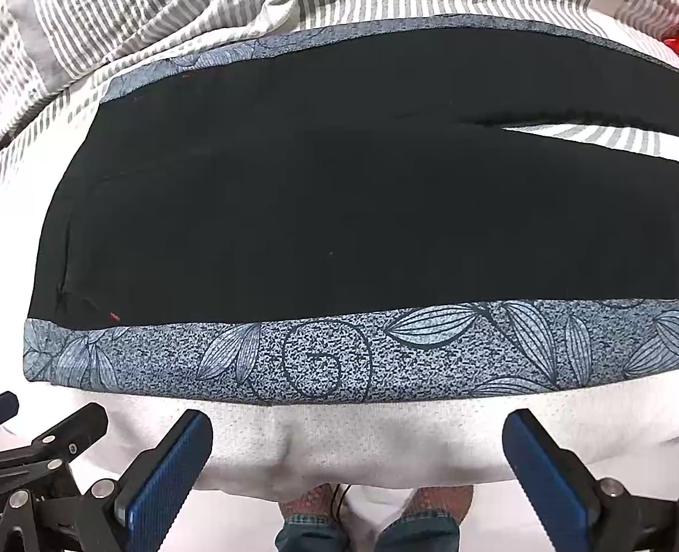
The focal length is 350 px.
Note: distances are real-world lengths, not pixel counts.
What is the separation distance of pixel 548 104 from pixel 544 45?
87mm

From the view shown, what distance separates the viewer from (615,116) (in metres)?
0.24

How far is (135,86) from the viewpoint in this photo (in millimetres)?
344

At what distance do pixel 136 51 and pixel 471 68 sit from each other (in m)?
0.47

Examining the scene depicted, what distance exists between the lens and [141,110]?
1.054 feet

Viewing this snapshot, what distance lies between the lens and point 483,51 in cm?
28.1

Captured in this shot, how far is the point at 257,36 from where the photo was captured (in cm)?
37.3

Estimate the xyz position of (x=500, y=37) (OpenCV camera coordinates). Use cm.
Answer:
(16.2, -25.8, 27.9)

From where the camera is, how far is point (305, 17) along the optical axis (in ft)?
1.19

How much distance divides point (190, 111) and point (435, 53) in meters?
0.25

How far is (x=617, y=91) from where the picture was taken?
0.24 m

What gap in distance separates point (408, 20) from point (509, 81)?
0.14 meters

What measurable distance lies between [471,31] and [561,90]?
0.373 feet

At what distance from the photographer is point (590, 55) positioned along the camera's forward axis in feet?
0.82

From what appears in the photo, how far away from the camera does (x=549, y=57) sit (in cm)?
26.3

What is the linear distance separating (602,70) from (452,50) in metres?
0.17

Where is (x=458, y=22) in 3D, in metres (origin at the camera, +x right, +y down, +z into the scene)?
(0.124, -0.284, 0.296)

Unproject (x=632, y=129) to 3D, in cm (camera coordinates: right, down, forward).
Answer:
(29.1, -16.1, 23.9)
